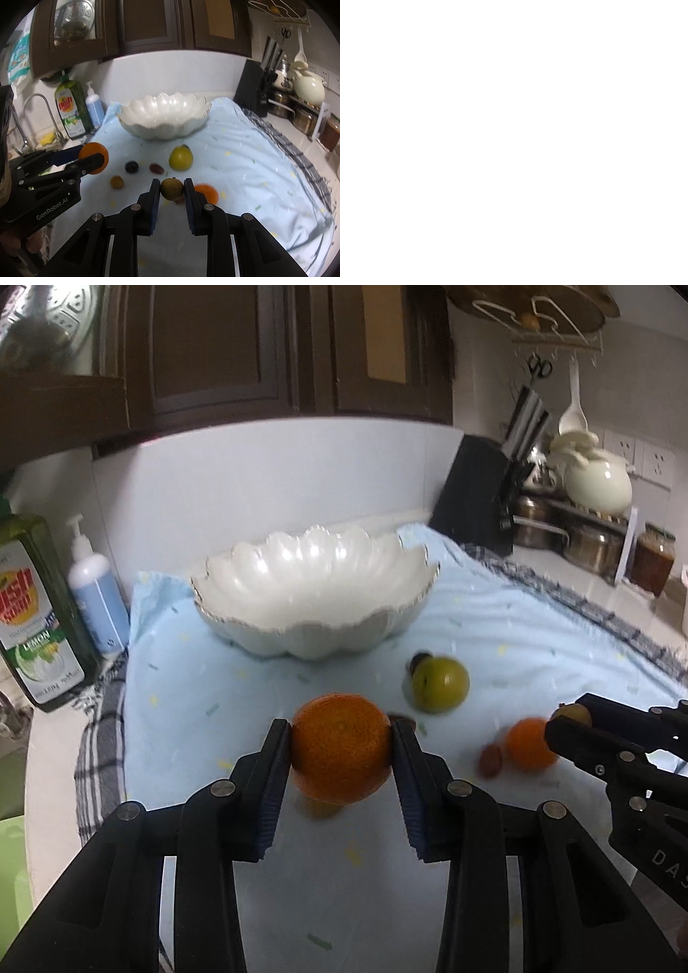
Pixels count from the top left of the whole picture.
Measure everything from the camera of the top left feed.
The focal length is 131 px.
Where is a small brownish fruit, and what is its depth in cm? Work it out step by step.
Location: (171, 189)
Endpoints: (172, 177), (172, 201)
Size in pixels = 201 − 177 = 24 px
True size ≈ 2.2 cm
Depth = focal length × true size / size in pixels = 131 × 2.2 / 24 = 12.0 cm
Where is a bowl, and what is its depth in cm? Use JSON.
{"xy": [163, 115], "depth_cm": 46.1}
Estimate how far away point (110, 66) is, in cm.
39.1
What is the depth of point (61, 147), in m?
0.397
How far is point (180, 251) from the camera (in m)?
0.132
